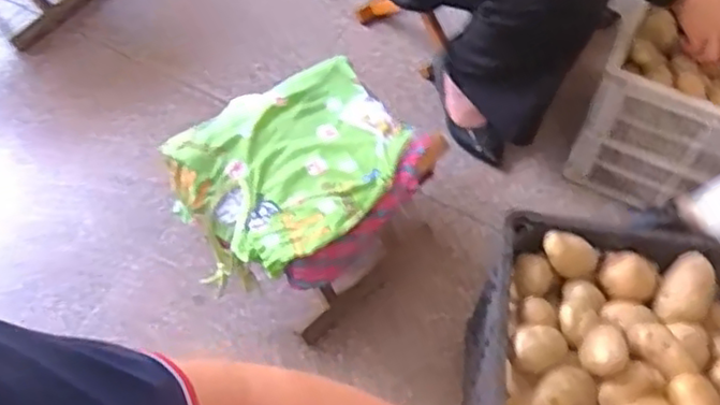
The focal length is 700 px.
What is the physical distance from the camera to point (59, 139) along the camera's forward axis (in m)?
1.269

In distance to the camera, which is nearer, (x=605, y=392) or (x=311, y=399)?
(x=311, y=399)

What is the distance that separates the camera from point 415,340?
108.5 centimetres

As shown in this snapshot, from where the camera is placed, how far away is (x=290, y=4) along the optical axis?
57.90 inches

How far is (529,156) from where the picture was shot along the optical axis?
4.170 ft

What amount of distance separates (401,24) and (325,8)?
161mm

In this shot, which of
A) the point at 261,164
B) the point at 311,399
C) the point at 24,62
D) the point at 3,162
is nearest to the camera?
the point at 311,399

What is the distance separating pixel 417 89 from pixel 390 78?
0.203 feet

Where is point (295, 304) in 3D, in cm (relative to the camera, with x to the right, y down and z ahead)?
(-9.9, 15.6, 108.2)

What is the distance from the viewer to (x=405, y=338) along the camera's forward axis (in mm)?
1085

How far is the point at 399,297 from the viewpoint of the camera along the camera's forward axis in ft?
3.524

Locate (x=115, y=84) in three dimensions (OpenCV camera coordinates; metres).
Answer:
(-0.472, -0.228, 1.355)

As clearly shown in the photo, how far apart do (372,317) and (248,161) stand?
0.317 meters

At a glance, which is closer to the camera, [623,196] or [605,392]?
[605,392]

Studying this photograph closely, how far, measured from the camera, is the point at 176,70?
1386 mm

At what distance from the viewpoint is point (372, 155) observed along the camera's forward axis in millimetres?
947

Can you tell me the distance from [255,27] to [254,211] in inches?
25.73

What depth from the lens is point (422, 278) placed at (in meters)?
1.072

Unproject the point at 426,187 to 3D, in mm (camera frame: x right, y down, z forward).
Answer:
(113, -26, 1195)

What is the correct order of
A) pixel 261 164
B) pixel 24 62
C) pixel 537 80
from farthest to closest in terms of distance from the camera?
1. pixel 24 62
2. pixel 537 80
3. pixel 261 164

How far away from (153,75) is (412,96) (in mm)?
504

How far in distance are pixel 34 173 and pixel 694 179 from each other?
1.093m

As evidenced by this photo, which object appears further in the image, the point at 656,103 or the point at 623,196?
the point at 623,196
